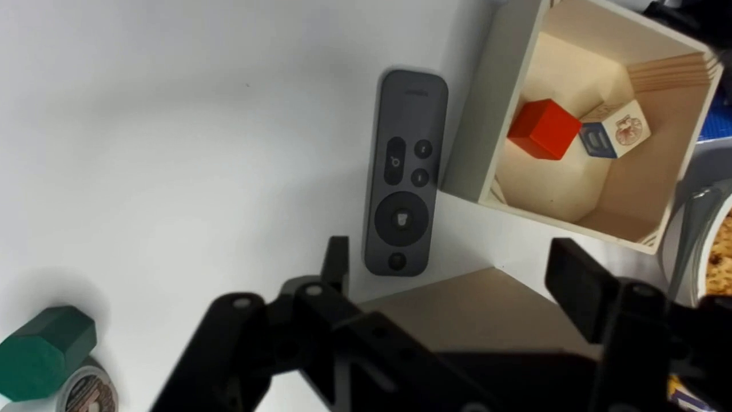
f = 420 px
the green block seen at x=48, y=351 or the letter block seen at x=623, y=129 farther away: letter block
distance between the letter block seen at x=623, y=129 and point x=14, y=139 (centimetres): 38.4
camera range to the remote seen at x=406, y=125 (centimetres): 28.2
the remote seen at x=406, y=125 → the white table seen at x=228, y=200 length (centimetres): 12.8
